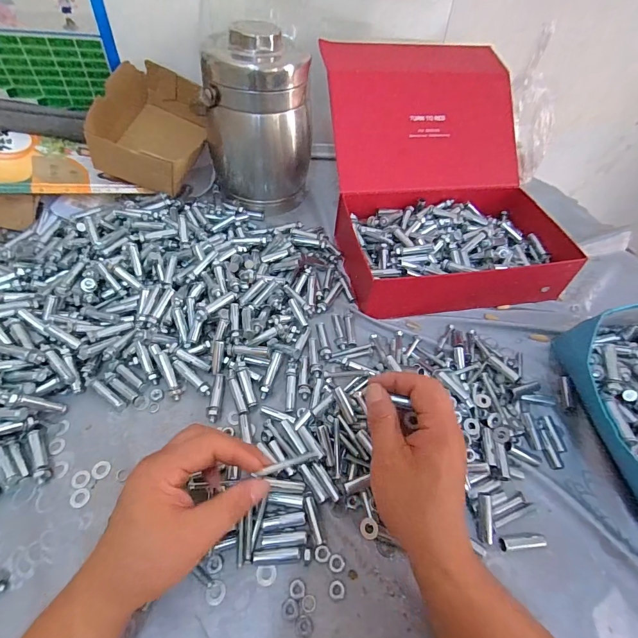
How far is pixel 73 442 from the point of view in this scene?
0.36 metres

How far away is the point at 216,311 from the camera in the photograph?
42.9 cm

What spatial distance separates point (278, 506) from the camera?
1.099 feet

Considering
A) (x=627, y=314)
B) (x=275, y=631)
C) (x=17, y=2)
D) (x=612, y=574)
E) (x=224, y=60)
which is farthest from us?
(x=17, y=2)

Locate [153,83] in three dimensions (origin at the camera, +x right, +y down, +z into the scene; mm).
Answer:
(-283, -403, 621)

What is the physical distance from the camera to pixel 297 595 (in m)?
0.29

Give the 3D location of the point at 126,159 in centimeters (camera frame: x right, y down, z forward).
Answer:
(-28.6, -23.8, 54.0)

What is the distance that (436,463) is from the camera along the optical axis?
0.25 metres

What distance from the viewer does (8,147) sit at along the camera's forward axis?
21.53 inches

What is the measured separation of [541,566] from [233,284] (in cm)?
42.6

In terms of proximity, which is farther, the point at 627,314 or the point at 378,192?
the point at 378,192

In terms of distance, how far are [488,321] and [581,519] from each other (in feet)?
0.77

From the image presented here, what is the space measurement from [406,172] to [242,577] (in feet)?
1.77

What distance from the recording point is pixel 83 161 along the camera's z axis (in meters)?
0.59

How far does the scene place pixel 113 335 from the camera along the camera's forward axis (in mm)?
426

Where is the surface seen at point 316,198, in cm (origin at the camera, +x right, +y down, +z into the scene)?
(-0.4, -22.0, 66.2)

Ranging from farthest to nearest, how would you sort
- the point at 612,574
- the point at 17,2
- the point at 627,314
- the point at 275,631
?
the point at 17,2
the point at 627,314
the point at 612,574
the point at 275,631

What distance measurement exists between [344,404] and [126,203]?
0.46 m

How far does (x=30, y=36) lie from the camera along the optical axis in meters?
0.56

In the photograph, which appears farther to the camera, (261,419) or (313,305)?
(313,305)

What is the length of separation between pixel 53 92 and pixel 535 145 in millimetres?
842

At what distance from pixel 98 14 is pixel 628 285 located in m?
0.91
